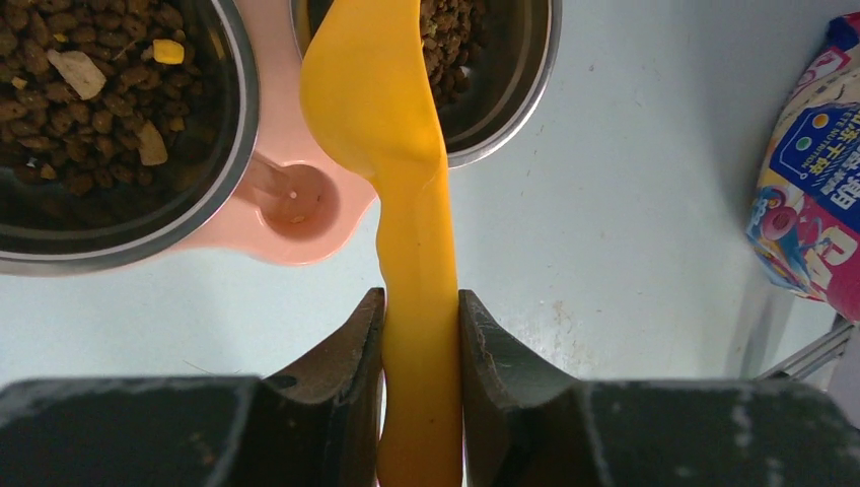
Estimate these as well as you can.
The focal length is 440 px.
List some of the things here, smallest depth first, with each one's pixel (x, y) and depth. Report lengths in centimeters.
- brown pet kibble: [41, 33], 14.2 cm
- brown pet kibble: [36, 60], 14.4 cm
- brown pet kibble: [59, 92], 15.2 cm
- brown pet kibble: [38, 143], 15.8 cm
- brown pet kibble: [102, 119], 16.2 cm
- metal bowl: [47, 229], 16.3 cm
- brown pet kibble: [27, 175], 17.0 cm
- brown pet kibble: [80, 185], 17.5 cm
- brown pet kibble: [103, 178], 17.9 cm
- brown pet kibble: [120, 171], 18.1 cm
- brown pet kibble: [145, 177], 18.5 cm
- metal bowl: [509, 77], 23.3 cm
- colorful plastic bag: [803, 226], 33.5 cm

